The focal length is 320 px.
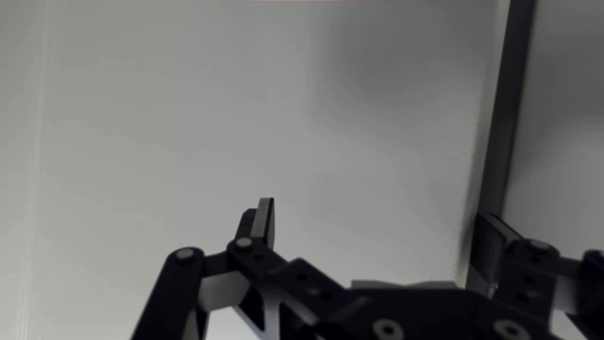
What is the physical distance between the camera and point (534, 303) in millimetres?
83

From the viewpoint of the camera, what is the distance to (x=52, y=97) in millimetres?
502

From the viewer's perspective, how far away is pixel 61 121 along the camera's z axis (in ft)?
1.59

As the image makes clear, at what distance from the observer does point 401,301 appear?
83 millimetres

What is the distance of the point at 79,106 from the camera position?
1.499ft

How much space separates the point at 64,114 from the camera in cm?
48.1

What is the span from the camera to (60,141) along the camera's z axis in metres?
0.49
